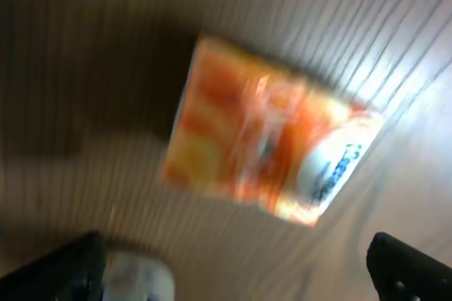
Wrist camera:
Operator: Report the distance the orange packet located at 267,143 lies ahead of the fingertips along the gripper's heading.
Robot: 1.4 cm
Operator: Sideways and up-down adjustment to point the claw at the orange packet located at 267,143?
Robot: 1.2 cm right and 3.4 cm up
